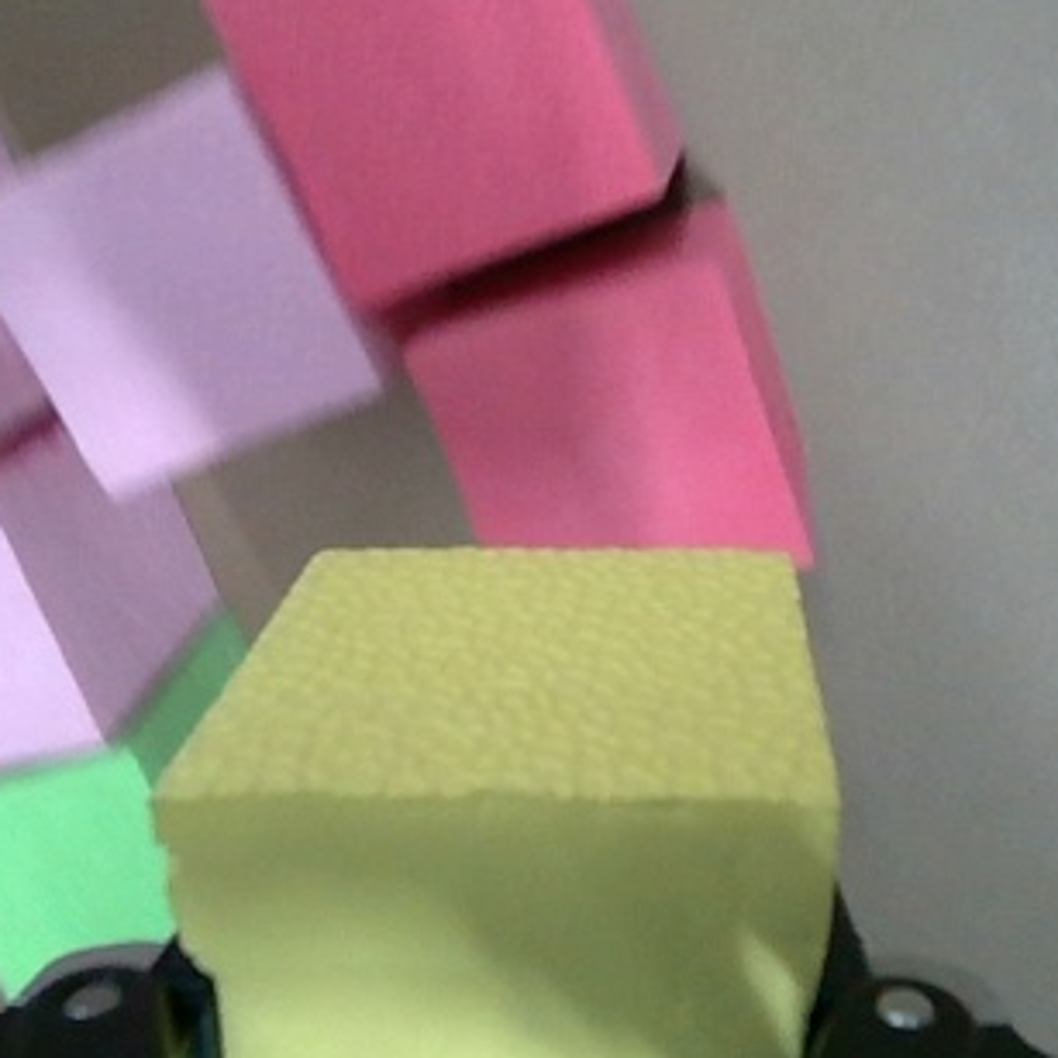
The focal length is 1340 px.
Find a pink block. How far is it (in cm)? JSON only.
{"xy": [442, 60], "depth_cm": 21.8}
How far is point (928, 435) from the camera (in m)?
0.294
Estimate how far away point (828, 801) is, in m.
0.115
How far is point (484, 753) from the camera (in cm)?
12.3
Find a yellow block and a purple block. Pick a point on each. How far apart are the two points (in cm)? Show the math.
Yellow block: pixel (494, 821), depth: about 11.6 cm
Purple block: pixel (149, 267), depth: about 23.3 cm
Gap across the image: about 9.4 cm
Depth gap = 23.3 - 11.6 = 11.7 cm
Straight-line distance = sqrt(gap across the image^2 + depth gap^2) = sqrt(9.4^2 + 11.7^2) = 15.0 cm
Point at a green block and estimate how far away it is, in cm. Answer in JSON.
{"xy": [49, 863], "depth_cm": 28.7}
